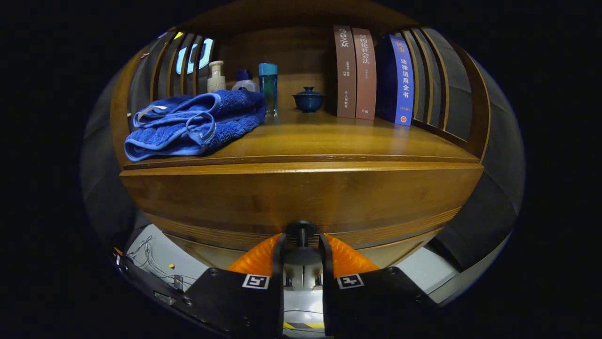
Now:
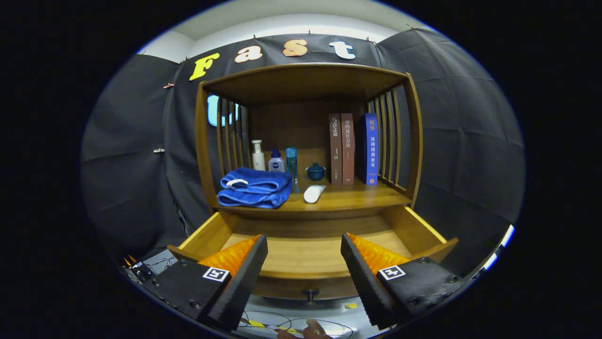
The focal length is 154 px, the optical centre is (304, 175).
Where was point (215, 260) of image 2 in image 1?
on the gripper
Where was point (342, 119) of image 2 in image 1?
[354, 32]
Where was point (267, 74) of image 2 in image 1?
out of view
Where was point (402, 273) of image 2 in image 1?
on the gripper
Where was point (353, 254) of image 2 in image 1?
on the gripper
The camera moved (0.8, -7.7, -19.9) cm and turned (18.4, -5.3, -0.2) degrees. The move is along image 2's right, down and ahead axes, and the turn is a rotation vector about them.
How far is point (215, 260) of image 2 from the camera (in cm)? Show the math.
In image 1: it moves with the camera, so can't triangulate
Depth: about 8.2 cm
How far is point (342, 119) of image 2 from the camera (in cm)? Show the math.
In image 1: (354, 32)
Lens distortion: too large to triangulate
Depth: about 44.4 cm
